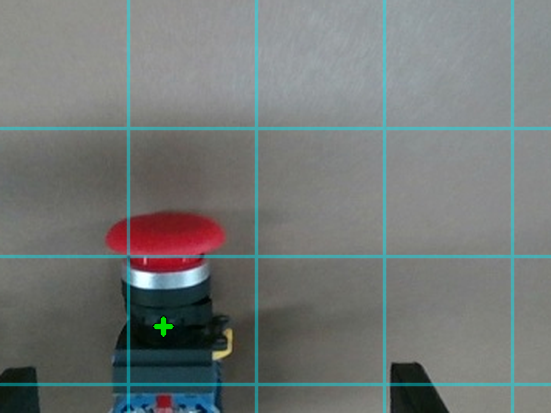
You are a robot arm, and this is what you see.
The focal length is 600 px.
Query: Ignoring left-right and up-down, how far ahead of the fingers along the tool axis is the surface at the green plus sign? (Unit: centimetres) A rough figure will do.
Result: Approximately 4 centimetres.
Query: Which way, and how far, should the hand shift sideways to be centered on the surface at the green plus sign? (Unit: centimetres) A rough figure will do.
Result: Left: 2 centimetres.
